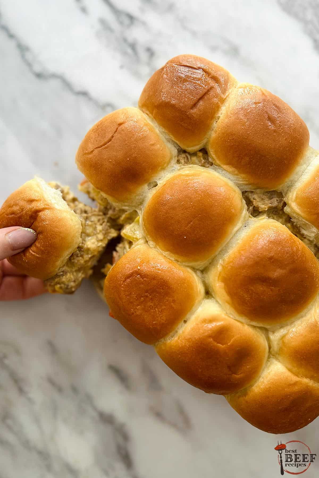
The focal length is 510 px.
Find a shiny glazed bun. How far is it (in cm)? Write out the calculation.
Location: (215, 351)
Edge pixels: (159, 343), (265, 358)
Apparent size = √((265 - 159)² + (358 - 343)²) = 107 px
Physical size ≈ 6.0 cm
Depth = focal length · physical size / apparent size = 510 · 6.0 / 107 = 28.6 cm
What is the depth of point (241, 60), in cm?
38.1
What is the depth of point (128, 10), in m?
0.381
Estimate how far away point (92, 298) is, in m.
0.385
